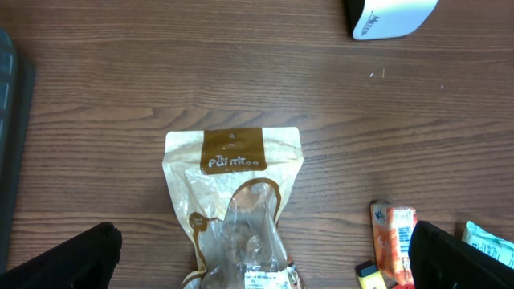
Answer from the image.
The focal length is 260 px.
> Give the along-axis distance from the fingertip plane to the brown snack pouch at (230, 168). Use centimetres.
Looks like 16.5 cm.
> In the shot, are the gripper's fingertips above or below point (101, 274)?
In the shot, the gripper's fingertips are above point (101, 274).
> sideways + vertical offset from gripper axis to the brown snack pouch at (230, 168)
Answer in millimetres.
Shift 28 mm left and 70 mm down.
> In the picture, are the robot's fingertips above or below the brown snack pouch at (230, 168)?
In the picture, the robot's fingertips are below the brown snack pouch at (230, 168).
